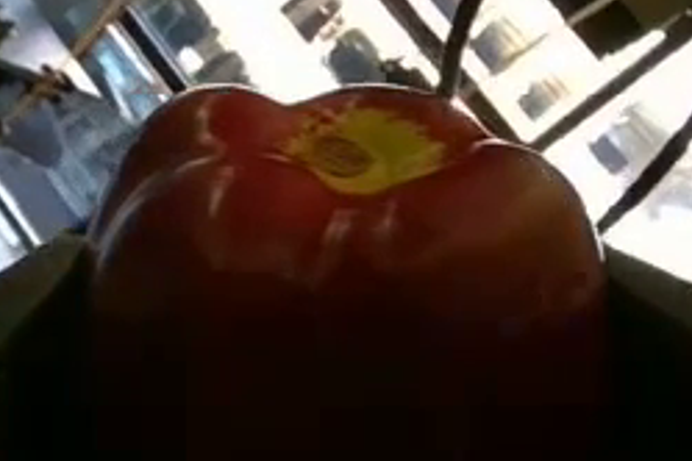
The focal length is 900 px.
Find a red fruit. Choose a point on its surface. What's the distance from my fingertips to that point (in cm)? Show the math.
Where the fingertips would meet: at (322, 271), depth ≈ 11.0 cm
Red fruit: at (346, 387), depth ≈ 7.8 cm
Forward = object depth − fingertip depth = 7.8 − 11.0 = -3.2 cm
Right of the fingertips ≈ -0.1 cm
Down from the fingertips ≈ 0.5 cm
Straight-line distance = √(forward² + right² + down²) = √((-3.2)² + (-0.1)² + 0.5²) = 3.2 cm
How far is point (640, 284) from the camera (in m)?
0.090
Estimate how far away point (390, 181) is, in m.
0.088
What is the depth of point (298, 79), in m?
3.938
